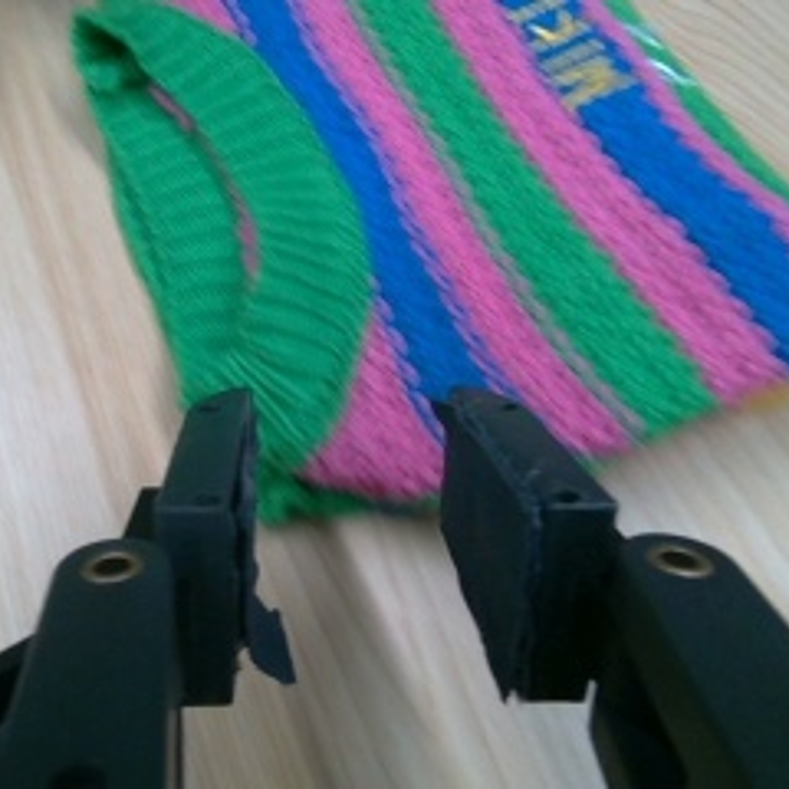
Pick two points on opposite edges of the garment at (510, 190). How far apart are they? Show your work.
Real span ≈ 14.1 cm
Edge pixels: (145, 281), (736, 134)
Span in the image = √((736 − 145)² + (281 − 134)²) = 609 px
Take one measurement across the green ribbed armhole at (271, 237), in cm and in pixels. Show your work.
Real span ≈ 4.8 cm
Edge pixels: (149, 281), (356, 208)
Span in the image = √((356 − 149)² + (281 − 208)²) = 219 px
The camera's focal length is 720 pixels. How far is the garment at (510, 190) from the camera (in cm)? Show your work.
Depth = focal length × real span / span in the image = 720 × 14.1 / 609 = 16.7 cm
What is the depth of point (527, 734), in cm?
12.3
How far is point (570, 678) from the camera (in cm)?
7.4
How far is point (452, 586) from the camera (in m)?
0.13
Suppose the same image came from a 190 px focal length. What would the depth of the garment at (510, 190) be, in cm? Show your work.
Depth = focal length × real span / span in the image = 190 × 14.1 / 609 = 4.4 cm
